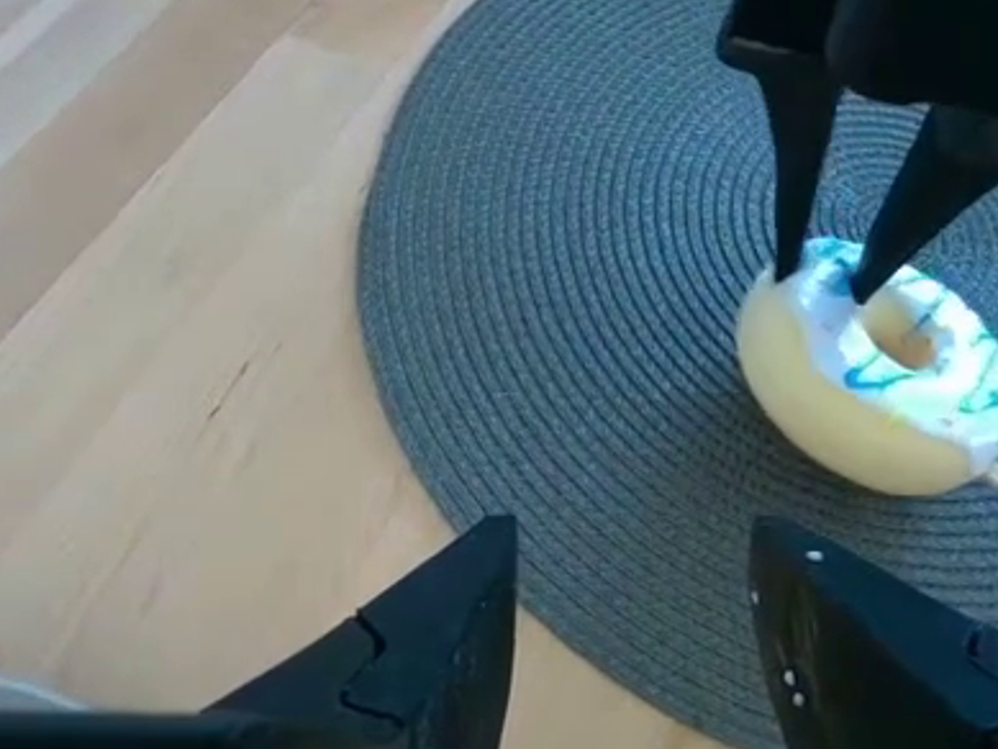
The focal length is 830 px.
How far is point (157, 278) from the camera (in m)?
0.280
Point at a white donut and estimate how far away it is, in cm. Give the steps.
Position in the image: (906, 427)
Edge pixels: (834, 471), (930, 278)
Size in pixels = sqrt((930 - 834)**2 + (471 - 278)**2) = 216 px
True size ~ 6.3 cm
Depth = focal length * true size / size in pixels = 830 * 6.3 / 216 = 24.2 cm
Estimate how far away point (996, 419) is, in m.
0.233
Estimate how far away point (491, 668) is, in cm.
8.5
